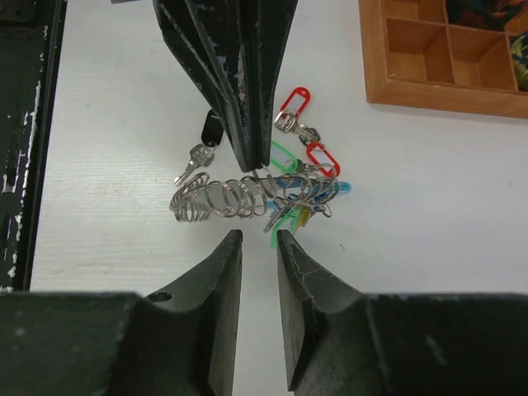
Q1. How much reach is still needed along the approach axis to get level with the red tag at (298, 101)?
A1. Approximately 24.9 centimeters.

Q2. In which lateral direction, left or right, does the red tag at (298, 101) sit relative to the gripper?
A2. Going by the photo, right.

